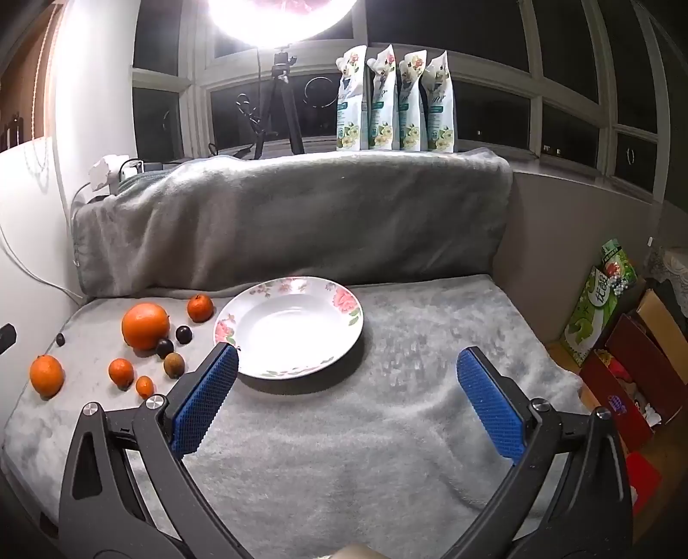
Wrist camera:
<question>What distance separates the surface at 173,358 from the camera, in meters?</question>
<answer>0.250 meters</answer>
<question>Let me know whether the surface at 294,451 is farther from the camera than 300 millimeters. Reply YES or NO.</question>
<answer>NO</answer>
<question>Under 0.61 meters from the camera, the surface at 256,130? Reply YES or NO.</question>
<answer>YES</answer>
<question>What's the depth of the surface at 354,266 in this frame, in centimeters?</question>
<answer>39.9 centimeters</answer>
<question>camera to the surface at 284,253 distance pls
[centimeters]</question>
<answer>38.2 centimeters</answer>
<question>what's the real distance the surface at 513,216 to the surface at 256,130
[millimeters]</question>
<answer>452 millimeters</answer>
